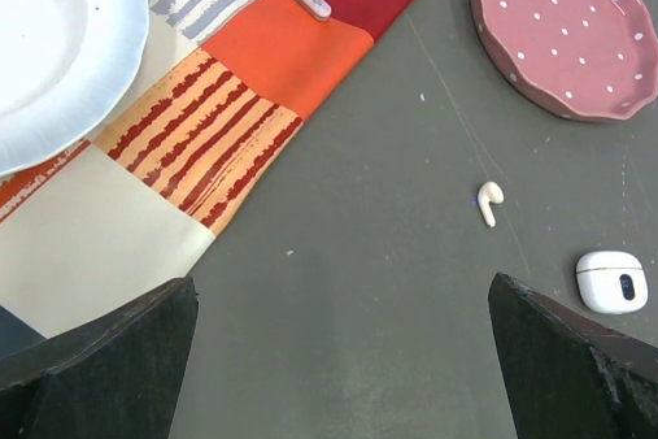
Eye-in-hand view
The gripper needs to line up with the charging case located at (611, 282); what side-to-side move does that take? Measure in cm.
Right 19.0 cm.

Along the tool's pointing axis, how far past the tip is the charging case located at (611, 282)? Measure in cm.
11.7 cm.

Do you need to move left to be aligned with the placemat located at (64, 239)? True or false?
True.

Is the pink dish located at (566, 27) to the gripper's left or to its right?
Right.

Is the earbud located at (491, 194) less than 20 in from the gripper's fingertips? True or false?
True.

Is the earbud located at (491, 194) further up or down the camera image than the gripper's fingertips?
Up.

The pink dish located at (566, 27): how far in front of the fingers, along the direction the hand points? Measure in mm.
336 mm.

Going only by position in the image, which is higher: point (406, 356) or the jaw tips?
The jaw tips.

